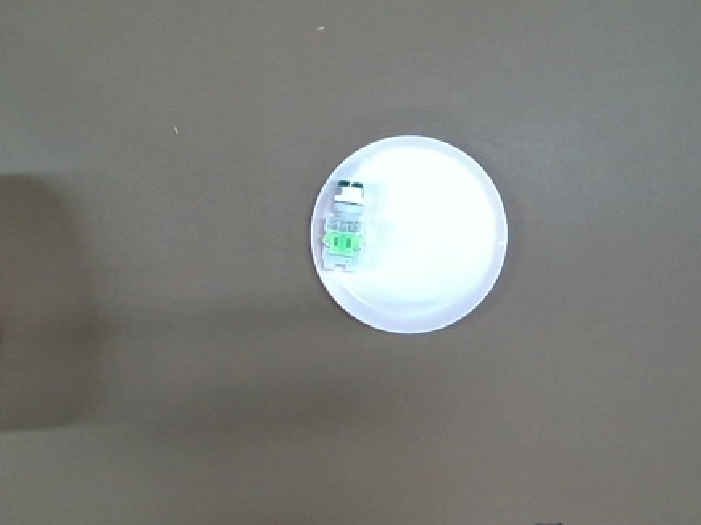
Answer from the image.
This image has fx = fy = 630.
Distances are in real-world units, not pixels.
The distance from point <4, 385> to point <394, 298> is 410 mm.
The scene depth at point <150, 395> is 637 mm.
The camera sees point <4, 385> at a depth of 651 mm.
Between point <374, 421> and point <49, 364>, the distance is 335 mm.
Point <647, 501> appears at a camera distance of 596 mm.
